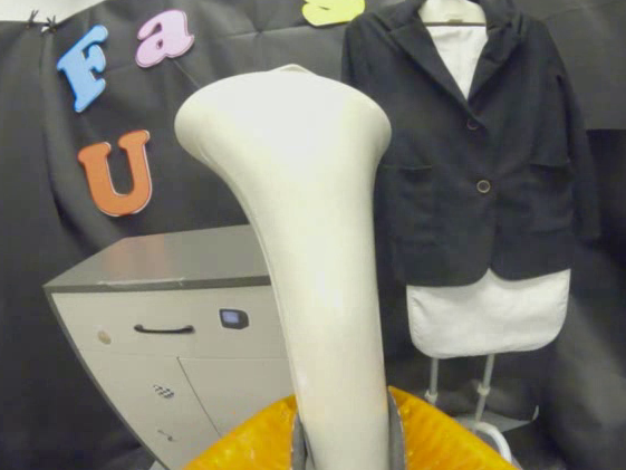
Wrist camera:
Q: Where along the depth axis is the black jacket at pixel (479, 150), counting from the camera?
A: 56.7 centimetres
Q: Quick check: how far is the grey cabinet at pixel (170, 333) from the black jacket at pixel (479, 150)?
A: 62.3 centimetres
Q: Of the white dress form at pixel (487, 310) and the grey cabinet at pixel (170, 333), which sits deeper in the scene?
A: the white dress form
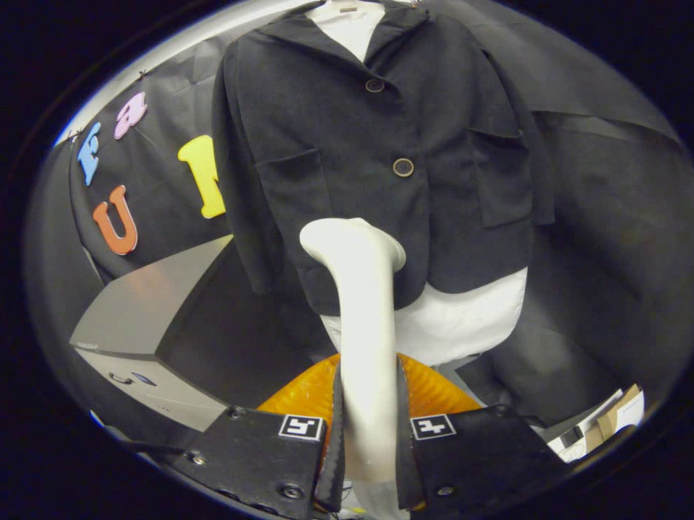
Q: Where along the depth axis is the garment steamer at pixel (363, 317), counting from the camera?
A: 12.6 centimetres
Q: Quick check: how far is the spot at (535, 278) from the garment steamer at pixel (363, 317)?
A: 72.5 centimetres
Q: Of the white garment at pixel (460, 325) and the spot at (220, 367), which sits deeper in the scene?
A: the white garment at pixel (460, 325)
